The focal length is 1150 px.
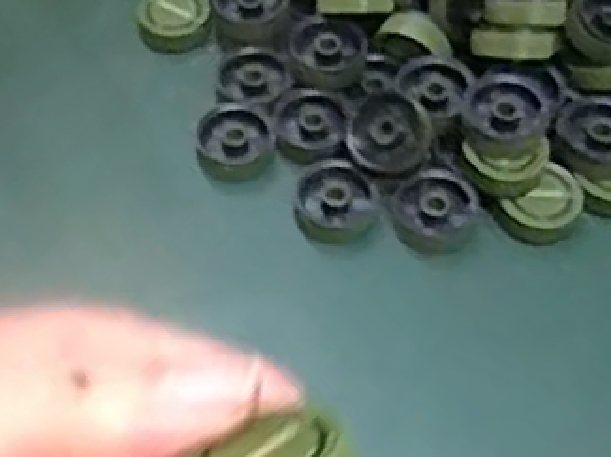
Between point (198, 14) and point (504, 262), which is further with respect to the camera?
point (198, 14)

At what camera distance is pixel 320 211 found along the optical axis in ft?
1.198

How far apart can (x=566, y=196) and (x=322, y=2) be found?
0.339 ft

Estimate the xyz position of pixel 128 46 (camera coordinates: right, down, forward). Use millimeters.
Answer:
(-64, -66, 409)

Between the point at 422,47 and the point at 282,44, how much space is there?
4.7 centimetres

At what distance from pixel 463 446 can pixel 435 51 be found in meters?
0.132

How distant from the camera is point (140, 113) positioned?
1.290 feet

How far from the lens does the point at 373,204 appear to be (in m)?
0.365

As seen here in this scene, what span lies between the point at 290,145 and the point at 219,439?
0.717 feet

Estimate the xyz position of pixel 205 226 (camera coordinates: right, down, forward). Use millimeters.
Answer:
(-32, -1, 368)

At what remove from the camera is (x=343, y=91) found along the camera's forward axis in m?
0.386

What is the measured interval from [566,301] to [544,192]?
3.4 cm

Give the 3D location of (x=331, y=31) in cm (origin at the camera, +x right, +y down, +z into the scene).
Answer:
(0.9, -6.7, 38.9)

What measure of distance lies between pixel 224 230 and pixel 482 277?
8.2 cm

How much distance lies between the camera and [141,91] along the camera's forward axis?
39.8cm

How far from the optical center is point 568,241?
1.205 ft

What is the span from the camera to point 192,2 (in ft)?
1.336

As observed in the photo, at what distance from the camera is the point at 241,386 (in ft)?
0.549

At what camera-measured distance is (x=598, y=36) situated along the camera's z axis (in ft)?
1.262
